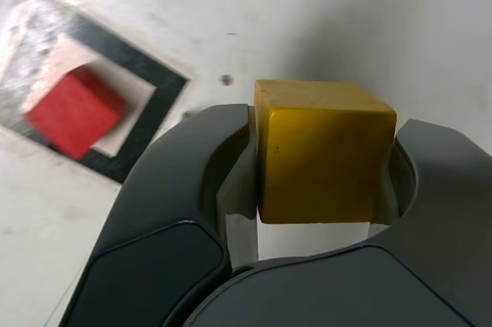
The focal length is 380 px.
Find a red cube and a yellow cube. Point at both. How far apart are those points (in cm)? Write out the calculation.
Red cube: at (72, 111), depth ≈ 23.7 cm
Yellow cube: at (322, 151), depth ≈ 10.3 cm
Gap in the image plane ≈ 13.1 cm
Depth gap = 23.7 − 10.3 = 13.4 cm
Straight-line distance = √(gap in the image plane² + depth gap²) = √(13.1² + 13.4²) = 18.7 cm
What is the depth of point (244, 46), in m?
0.275
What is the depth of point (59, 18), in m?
0.250
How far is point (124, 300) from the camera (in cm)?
6.4
